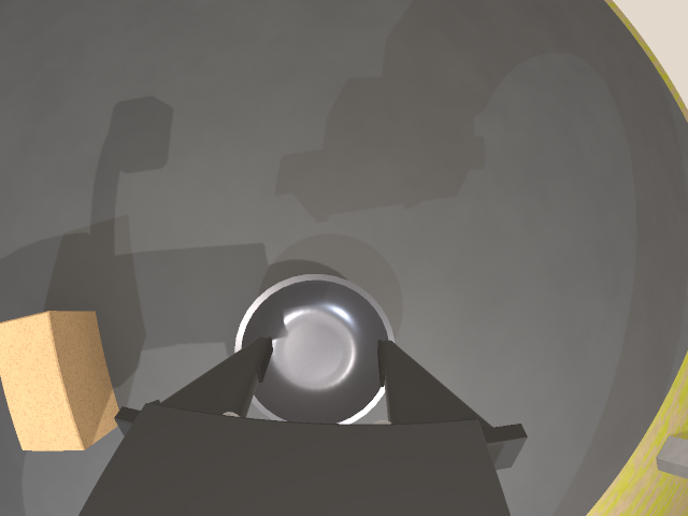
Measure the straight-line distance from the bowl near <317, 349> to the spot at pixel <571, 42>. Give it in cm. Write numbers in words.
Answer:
forty-one centimetres
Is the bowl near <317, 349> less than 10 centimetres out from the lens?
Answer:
no
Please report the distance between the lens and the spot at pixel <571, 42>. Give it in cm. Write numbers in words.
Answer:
twenty-seven centimetres
